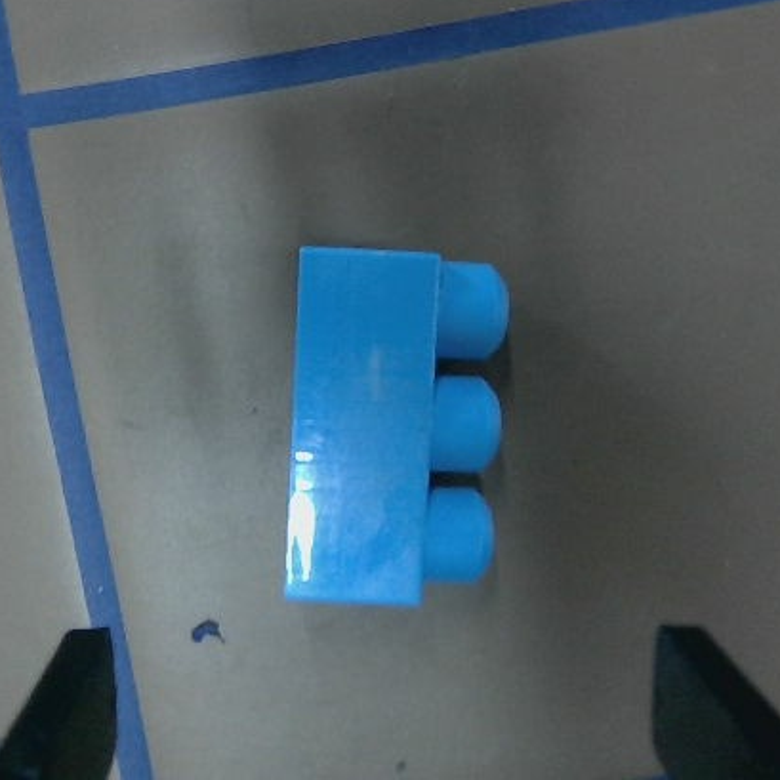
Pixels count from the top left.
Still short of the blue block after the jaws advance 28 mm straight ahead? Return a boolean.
True
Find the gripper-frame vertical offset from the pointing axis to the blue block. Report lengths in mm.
Up by 25 mm.
